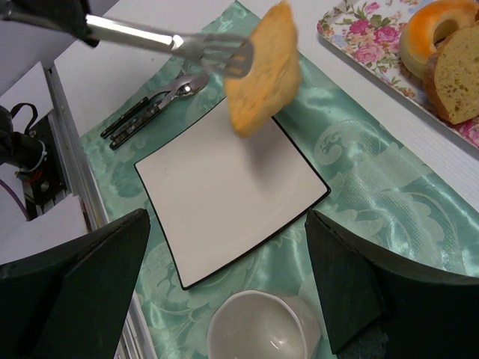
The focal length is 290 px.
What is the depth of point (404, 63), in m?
0.341
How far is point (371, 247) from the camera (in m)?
0.097
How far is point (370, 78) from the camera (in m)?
0.375
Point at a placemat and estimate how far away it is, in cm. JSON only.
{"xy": [388, 197], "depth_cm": 31.7}
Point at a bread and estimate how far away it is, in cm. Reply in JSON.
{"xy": [451, 76], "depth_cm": 28.6}
